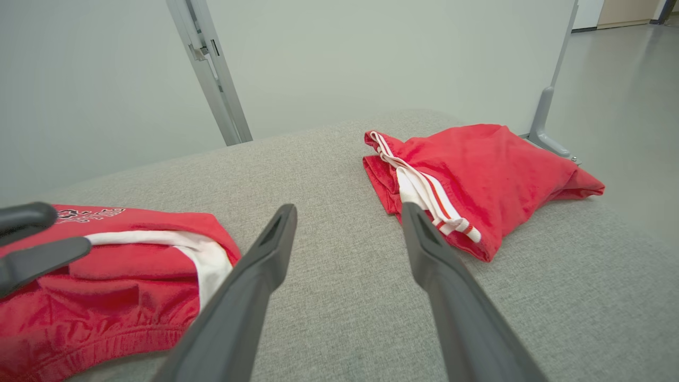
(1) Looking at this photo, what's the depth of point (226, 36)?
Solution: 59.4 centimetres.
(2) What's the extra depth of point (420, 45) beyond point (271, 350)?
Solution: 51.3 centimetres.
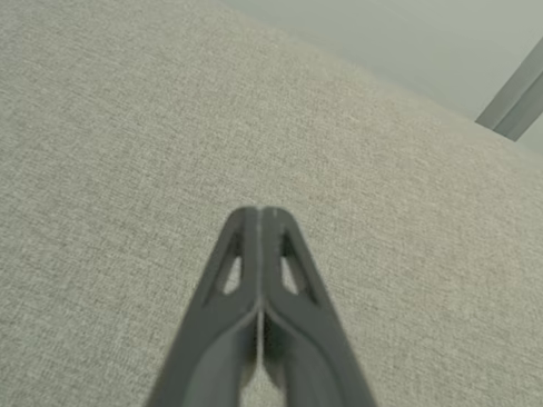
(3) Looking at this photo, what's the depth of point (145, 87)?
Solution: 28.7 centimetres.
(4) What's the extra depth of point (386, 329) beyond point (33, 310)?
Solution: 5.7 centimetres.
